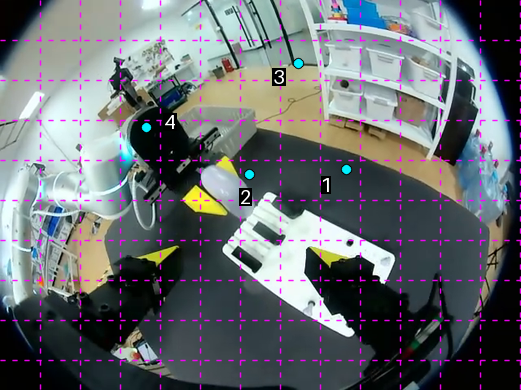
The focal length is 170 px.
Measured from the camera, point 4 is 168 mm away.
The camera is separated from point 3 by 2701 mm.
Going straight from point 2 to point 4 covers 285 mm.
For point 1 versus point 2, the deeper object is point 2.
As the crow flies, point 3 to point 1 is 3535 mm.
